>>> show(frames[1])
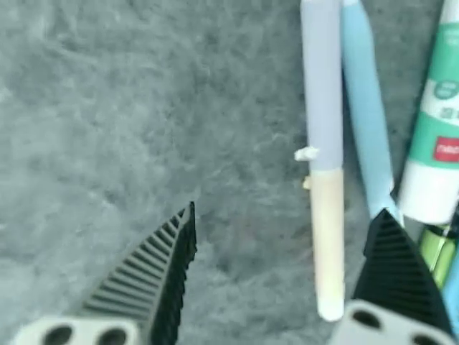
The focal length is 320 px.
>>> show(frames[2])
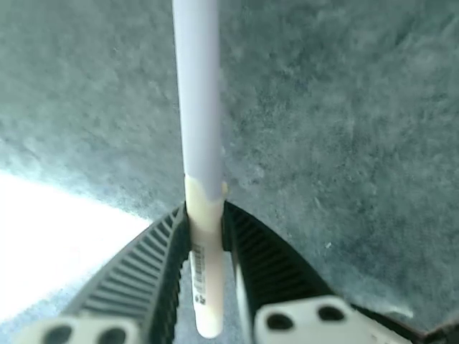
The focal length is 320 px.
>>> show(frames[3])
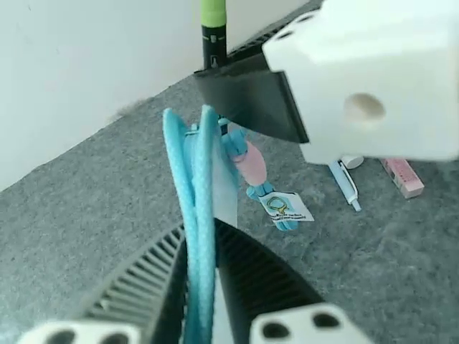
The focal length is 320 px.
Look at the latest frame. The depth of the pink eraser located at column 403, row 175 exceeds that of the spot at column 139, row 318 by 0.224 meters.
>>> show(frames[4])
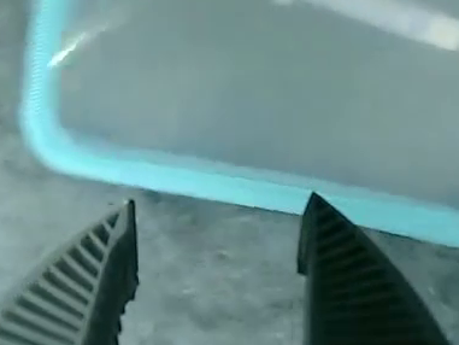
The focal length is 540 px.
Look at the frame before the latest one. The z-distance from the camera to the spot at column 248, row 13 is 0.500 meters.
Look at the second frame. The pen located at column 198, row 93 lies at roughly 0.103 meters from the camera.
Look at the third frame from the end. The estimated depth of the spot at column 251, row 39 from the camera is 0.237 meters.
